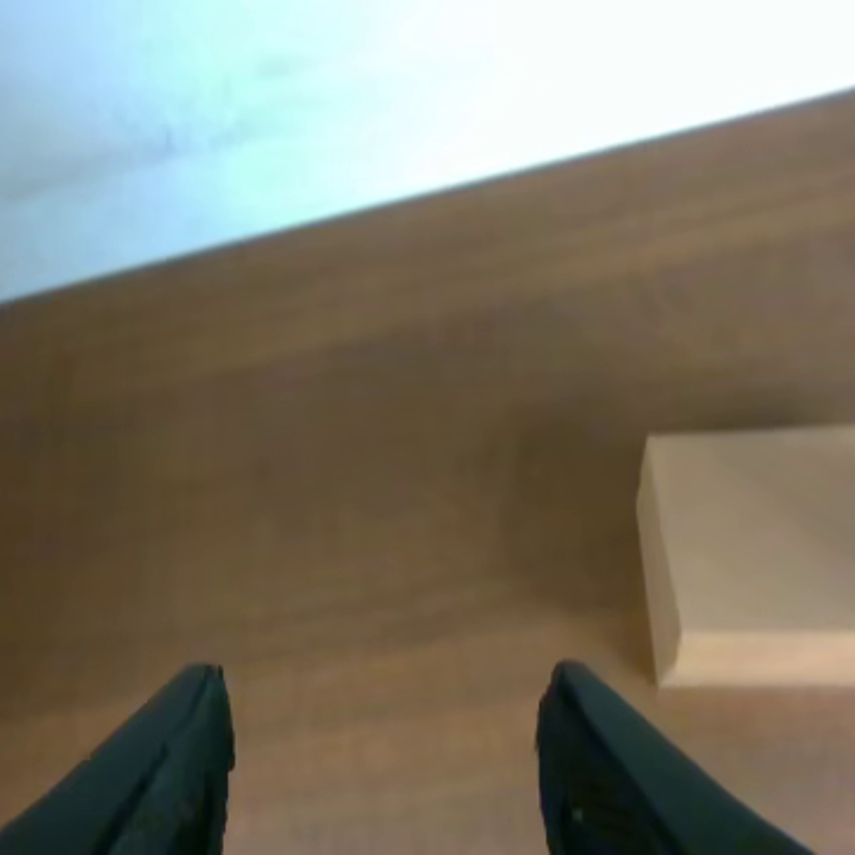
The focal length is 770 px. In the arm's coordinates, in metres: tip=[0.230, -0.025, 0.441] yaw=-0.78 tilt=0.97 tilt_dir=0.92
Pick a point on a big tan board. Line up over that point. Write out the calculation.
Big tan board: at (792, 597)
Where the gripper would land: (526, 823)
Gap right in the image ≈ 0.149 m
Gap up in the image ≈ 0.101 m
Image right, in the arm's axes = (cos(yaw), sin(yaw)) = (cos(-0.78), sin(-0.78)) = (0.711, -0.703)
Image up, in the arm's axes = (-sin(yaw), cos(yaw)) = (0.703, 0.711)
Move = gap right × image right + gap up × image up = 0.149 × (0.711, -0.703) + 0.101 × (0.703, 0.711) = (0.177, -0.033) m
Target = tip + move = (0.230, -0.025) + (0.177, -0.033) = (0.407, -0.058) m
Length of the move = √(0.177² + (-0.033)²) = 0.180 m
Lined up before the move (within 0.02 m)? 0.180 ≥ 0.02, so no
